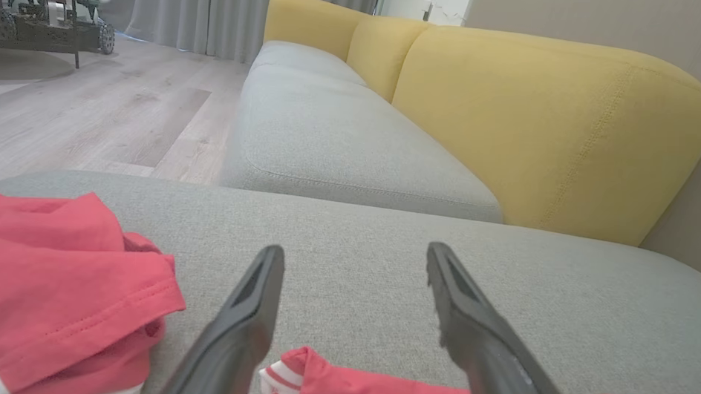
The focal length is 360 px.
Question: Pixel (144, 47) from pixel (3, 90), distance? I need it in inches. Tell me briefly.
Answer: Straight-line distance, pixel (144, 47) to pixel (3, 90): 68.5 inches.

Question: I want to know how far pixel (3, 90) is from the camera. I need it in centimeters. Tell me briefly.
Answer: Pixel (3, 90) appears at a camera distance of 147.2 centimeters.

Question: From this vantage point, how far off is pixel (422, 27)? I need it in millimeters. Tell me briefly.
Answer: In camera coordinates, pixel (422, 27) has a depth of 1610 millimeters.

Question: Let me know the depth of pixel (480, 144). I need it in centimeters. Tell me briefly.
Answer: The range from the camera to pixel (480, 144) is 92.6 centimeters.

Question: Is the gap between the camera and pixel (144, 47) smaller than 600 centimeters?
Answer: yes

